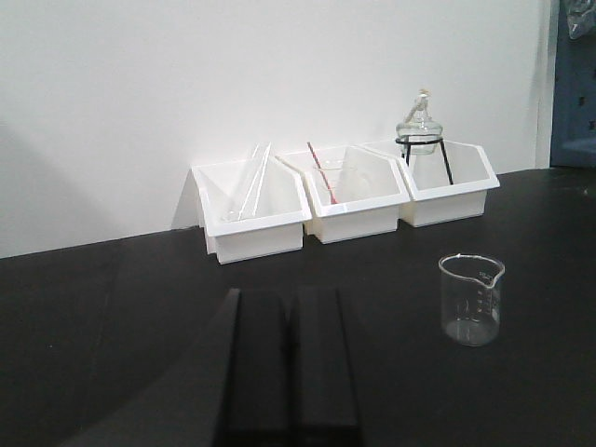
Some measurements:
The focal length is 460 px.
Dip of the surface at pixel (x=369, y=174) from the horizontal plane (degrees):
79
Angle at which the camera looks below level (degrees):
19
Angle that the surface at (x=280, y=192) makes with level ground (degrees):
81
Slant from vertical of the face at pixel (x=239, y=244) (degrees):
14
